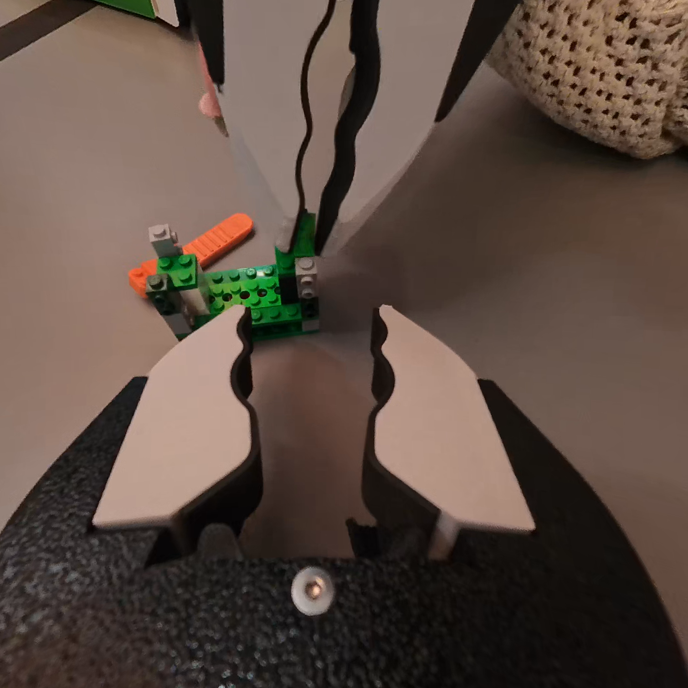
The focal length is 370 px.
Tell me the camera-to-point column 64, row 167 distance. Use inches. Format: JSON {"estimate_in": 8.6}
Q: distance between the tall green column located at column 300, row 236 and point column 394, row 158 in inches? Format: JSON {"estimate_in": 1.7}
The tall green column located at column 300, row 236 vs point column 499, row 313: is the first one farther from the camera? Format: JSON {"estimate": false}
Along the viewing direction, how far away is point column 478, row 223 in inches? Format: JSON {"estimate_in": 8.6}
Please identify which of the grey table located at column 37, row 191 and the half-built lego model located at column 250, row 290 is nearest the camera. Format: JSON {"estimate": "half-built lego model"}
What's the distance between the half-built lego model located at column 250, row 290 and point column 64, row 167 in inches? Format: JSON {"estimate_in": 6.8}
